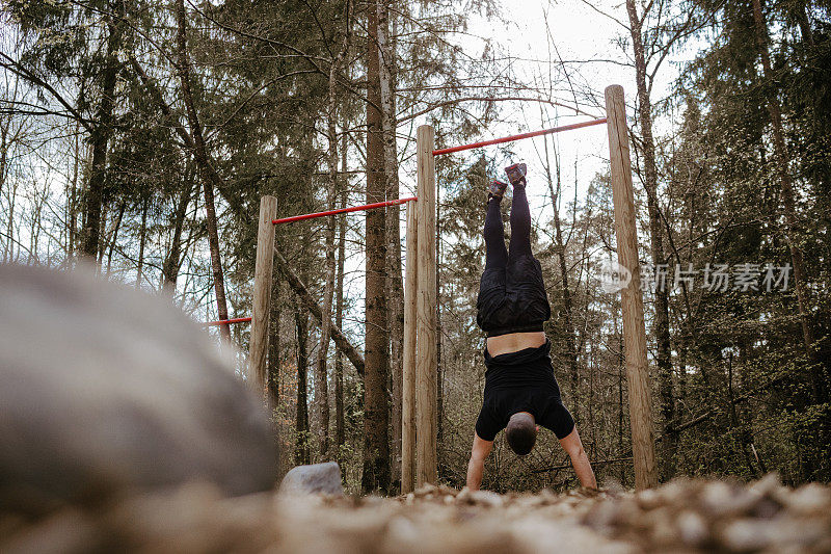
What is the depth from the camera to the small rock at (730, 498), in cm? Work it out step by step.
Edge pixels: (700, 498), (759, 498)
Actual span across the view ≈ 9.1 cm
Span in pixels = 759 - 700 = 59 px
Focal length ≈ 510 px
Distance = focal length · actual span / span in pixels = 510 · 9.1 / 59 = 78.7 cm
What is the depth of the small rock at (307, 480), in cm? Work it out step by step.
Edge pixels: (279, 486), (342, 487)
Actual span across the view ≈ 18.3 cm
Span in pixels = √((342 - 279)² + (487 - 486)²) = 63 px
Distance = focal length · actual span / span in pixels = 510 · 18.3 / 63 = 148.1 cm
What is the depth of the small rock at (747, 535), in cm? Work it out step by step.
Edge pixels: (718, 537), (777, 537)
Actual span across the view ≈ 7.3 cm
Span in pixels = 777 - 718 = 59 px
Distance = focal length · actual span / span in pixels = 510 · 7.3 / 59 = 63.1 cm
